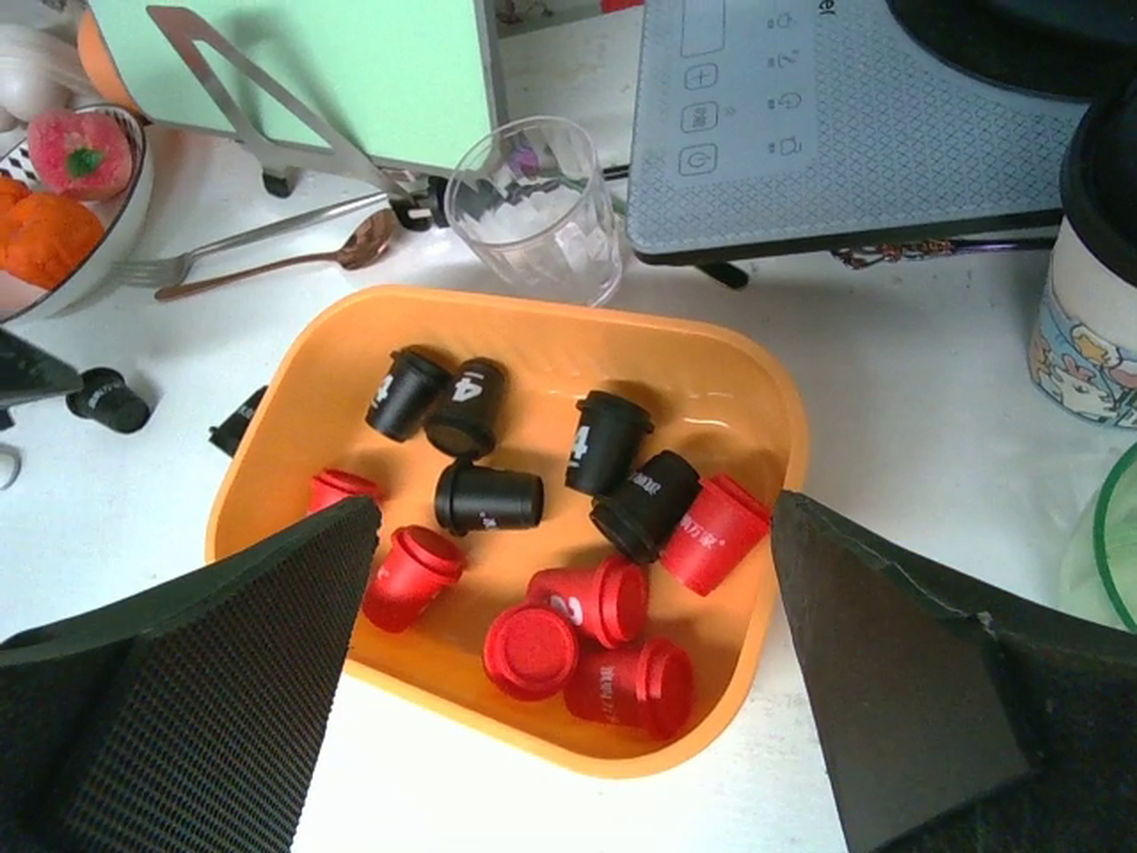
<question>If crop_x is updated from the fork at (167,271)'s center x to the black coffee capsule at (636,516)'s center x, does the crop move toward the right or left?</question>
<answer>right</answer>
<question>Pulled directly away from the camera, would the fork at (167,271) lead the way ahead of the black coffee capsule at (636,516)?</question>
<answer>yes</answer>
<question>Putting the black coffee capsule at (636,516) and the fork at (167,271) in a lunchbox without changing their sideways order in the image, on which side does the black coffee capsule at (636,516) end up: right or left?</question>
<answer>right</answer>
